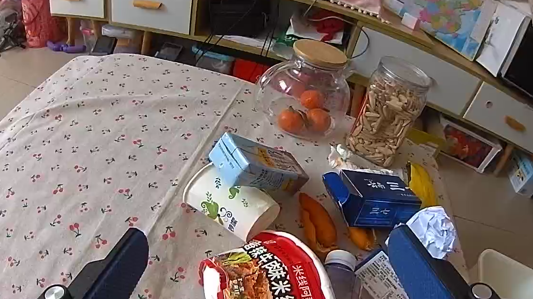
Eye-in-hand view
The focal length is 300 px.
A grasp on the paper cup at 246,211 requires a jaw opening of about 45mm.
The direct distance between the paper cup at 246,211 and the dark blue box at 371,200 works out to 143mm.
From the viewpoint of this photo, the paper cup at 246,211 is 290mm away.
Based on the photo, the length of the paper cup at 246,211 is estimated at 96mm.
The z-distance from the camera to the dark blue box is 320mm.
